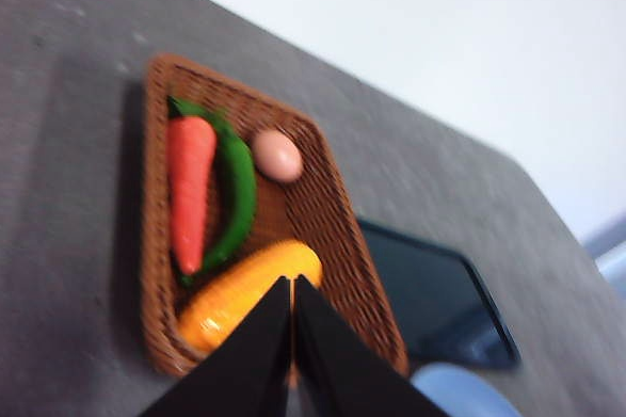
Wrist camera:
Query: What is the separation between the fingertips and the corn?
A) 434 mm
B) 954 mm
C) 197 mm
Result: C) 197 mm
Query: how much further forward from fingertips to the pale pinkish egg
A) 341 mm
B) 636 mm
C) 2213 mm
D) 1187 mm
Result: A) 341 mm
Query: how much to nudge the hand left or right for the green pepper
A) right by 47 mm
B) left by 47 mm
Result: B) left by 47 mm
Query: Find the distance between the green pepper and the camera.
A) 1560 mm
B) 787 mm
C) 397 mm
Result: C) 397 mm
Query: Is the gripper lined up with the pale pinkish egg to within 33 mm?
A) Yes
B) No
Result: B) No
